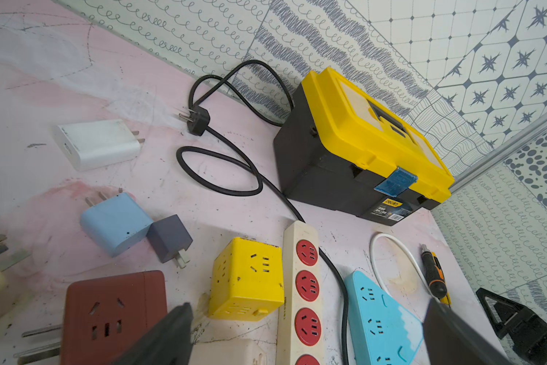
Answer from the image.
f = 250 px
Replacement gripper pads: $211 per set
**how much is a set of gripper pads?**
$211

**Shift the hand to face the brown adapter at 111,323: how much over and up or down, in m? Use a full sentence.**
Depth aside, aligning with the brown adapter at 111,323 needs a move of 0.132 metres left and 0.065 metres down.

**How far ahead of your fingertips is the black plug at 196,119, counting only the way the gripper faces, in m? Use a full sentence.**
The black plug at 196,119 lies ahead of the gripper tips, along the gripper axis, by 0.304 metres.

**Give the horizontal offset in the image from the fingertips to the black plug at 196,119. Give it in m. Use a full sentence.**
With respect to the gripper tips, the lateral displacement of the black plug at 196,119 is 0.169 metres left.

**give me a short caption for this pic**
Assorted power adapters and power strips on a pale pink surface with a black and yellow toolbox.

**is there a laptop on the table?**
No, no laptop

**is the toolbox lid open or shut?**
Shut

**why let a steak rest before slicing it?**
Resting helps the meat hold on to its juices so less runs out when you cut it.

